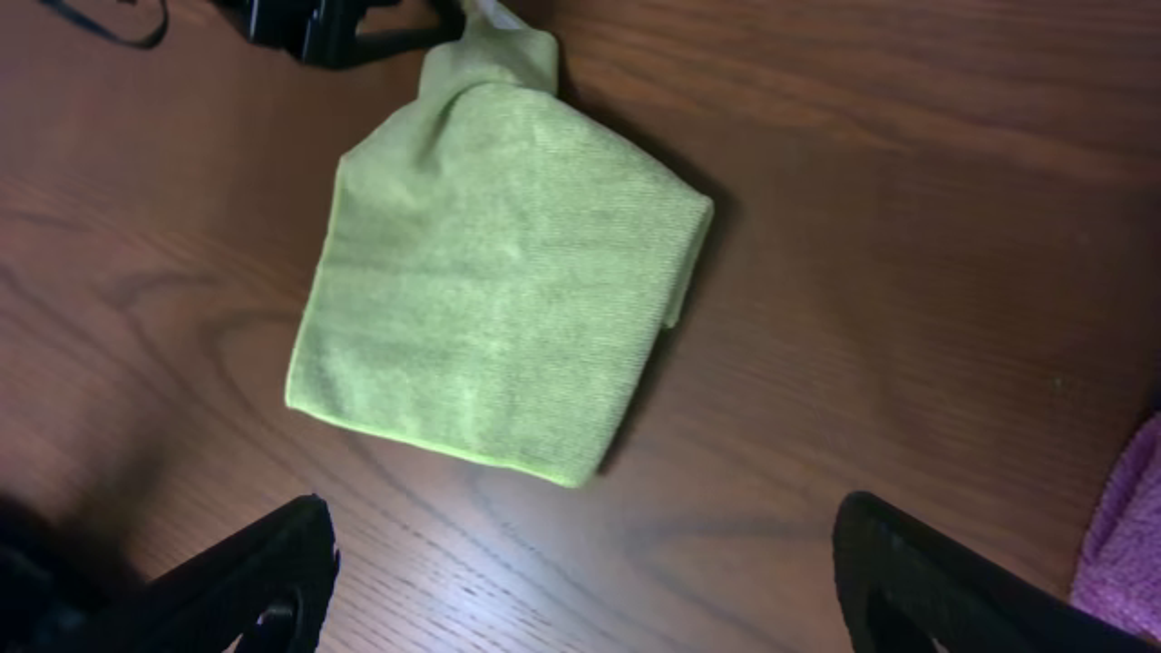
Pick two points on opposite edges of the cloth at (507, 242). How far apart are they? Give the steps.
Actual size ≈ 19.9 cm
Opposite edges: (438, 451), (556, 98)
Size in the image = √((556 - 438)² + (451 - 98)²) = 372 px
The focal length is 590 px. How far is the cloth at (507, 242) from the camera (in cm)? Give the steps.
Distance from the camera = focal length × actual size / size in the image = 590 × 19.9 / 372 = 31.6 cm
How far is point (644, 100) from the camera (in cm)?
33.4
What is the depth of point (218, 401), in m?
0.38
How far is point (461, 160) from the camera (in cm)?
33.3
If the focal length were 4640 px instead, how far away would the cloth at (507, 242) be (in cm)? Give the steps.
Distance from the camera = focal length × actual size / size in the image = 4640 × 19.9 / 372 = 248.2 cm
